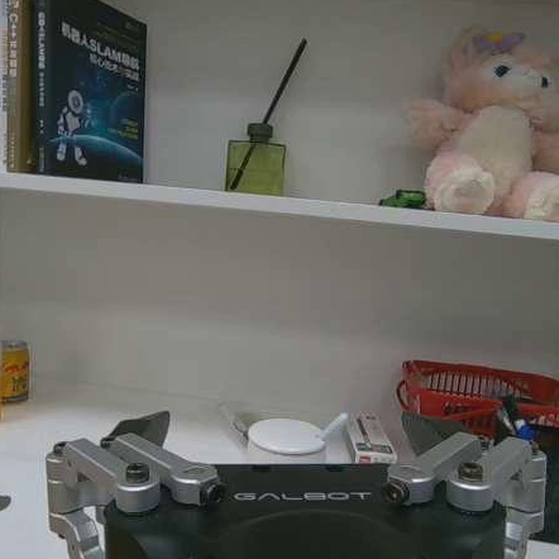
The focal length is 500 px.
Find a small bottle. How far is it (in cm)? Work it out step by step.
Location: (263, 176)
Edge pixels: (228, 155), (284, 160)
Size in the image = sqrt((284 - 228)**2 + (160 - 155)**2) = 56 px
Physical size ~ 8.3 cm
Distance = focal length * physical size / size in the image = 500 * 8.3 / 56 = 74.1 cm
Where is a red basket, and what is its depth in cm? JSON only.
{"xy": [445, 397], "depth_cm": 62.2}
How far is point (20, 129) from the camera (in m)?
0.615
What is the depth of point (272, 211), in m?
0.479
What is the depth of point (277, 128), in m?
0.767
